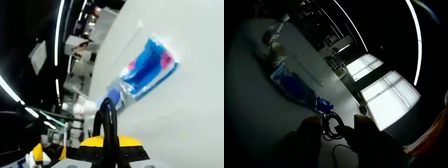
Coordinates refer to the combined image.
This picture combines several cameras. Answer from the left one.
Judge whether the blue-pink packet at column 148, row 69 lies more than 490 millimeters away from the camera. no
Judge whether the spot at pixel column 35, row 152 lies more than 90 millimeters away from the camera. yes
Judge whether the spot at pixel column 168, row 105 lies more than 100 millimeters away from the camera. yes
